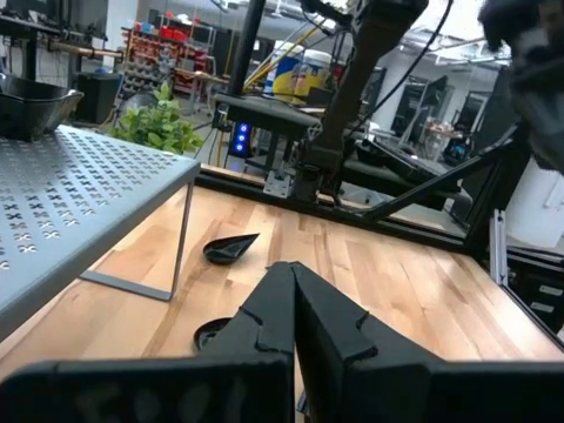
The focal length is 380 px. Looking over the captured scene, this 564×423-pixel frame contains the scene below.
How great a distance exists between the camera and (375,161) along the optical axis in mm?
1129

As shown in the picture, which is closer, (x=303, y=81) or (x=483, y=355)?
(x=483, y=355)

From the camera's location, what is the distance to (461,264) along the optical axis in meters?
0.712

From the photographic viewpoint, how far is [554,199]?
3167mm

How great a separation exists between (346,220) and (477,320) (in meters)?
0.295

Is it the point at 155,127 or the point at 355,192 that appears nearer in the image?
the point at 155,127

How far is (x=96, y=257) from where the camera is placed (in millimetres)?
177

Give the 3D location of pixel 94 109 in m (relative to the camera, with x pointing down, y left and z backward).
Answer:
(-0.998, 1.842, -3.633)

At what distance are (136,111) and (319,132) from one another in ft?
1.056

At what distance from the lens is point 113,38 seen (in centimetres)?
403.0

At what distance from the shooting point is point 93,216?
19.0 centimetres

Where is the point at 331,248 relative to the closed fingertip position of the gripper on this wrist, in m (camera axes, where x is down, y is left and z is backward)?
(0.041, -0.077, -0.522)

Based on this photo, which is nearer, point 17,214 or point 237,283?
point 17,214

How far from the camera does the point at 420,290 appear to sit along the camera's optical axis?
572mm

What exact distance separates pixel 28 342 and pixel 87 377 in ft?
1.114

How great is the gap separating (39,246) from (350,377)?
14.9 centimetres

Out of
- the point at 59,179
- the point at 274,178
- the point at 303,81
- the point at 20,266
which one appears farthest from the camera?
the point at 303,81

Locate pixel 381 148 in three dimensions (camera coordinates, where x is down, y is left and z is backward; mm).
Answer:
(-184, -289, -1134)

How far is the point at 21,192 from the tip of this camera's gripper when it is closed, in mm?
169

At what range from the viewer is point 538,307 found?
0.761 meters

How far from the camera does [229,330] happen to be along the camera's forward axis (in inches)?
2.65

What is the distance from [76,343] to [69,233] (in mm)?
192

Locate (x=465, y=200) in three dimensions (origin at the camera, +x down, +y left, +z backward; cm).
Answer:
(-2.4, -40.1, -85.2)

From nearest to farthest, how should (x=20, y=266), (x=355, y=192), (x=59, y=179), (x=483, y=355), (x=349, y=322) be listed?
(x=349, y=322)
(x=20, y=266)
(x=59, y=179)
(x=483, y=355)
(x=355, y=192)

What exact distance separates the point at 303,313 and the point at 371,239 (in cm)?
65.2

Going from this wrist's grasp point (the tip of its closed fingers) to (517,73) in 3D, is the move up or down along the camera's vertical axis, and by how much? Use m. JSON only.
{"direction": "up", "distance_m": 0.109}

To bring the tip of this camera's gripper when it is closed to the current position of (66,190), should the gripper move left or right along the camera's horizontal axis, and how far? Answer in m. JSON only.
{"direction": "left", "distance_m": 0.127}
